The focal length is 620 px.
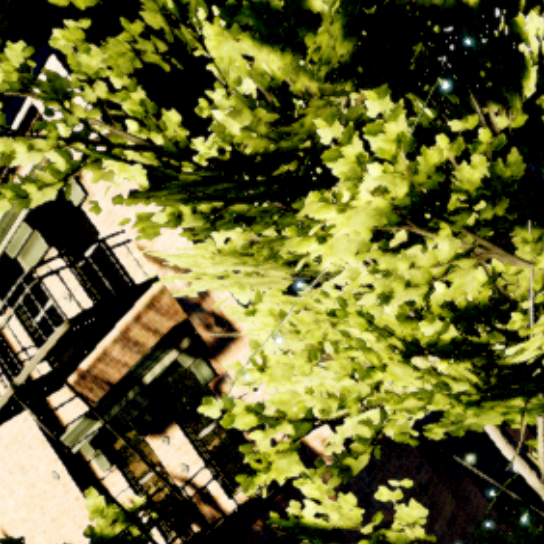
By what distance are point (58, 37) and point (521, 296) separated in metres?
3.78

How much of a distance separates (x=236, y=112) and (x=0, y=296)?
25.9ft

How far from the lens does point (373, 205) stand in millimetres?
3178

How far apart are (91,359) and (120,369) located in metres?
0.61

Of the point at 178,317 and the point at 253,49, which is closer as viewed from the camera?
the point at 253,49

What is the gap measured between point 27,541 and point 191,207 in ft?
35.7

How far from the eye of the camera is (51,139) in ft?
13.4

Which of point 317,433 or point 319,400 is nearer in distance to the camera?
point 319,400

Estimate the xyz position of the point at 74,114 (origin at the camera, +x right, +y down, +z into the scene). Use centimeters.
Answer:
(-127, -107, 420)

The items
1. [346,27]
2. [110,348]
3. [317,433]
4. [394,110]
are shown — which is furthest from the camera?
[110,348]

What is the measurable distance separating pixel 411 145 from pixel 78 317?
223 inches

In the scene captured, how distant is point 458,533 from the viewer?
766 centimetres

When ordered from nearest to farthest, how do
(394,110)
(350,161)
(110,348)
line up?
(394,110) < (350,161) < (110,348)

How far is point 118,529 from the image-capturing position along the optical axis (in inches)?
354

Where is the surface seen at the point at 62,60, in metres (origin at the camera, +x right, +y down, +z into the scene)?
(-2.61, -2.73, 7.99)

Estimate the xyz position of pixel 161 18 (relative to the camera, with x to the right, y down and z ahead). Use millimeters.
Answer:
(-721, -1680, 3981)

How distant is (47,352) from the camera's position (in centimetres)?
800

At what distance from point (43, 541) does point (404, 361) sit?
10.9 m

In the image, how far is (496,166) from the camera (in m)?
3.02

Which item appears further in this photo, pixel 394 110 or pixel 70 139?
pixel 70 139

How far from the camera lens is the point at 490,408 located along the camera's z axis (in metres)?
3.67

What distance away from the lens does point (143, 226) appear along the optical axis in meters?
4.56

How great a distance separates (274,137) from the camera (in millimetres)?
3721
